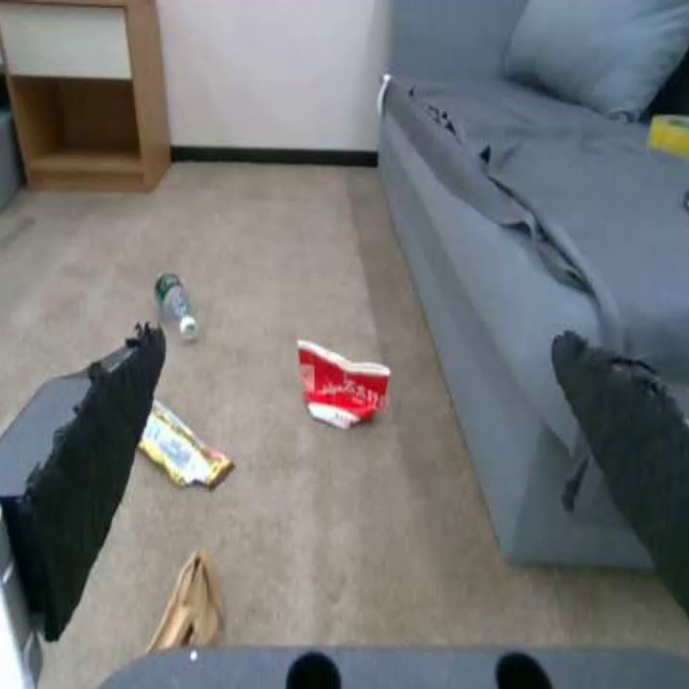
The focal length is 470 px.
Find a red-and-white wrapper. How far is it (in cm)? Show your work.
Pixel: (342, 388)
Opposite edges: (300, 377), (384, 404)
Span in pixels = sqrt((384 - 300)**2 + (404 - 377)**2) = 88 px
Physical span ~ 15.2 cm
Distance from the camera = focal length * physical span / span in pixels = 470 * 15.2 / 88 = 81.2 cm
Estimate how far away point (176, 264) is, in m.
1.191
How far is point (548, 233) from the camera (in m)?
0.535
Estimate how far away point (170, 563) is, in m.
0.591
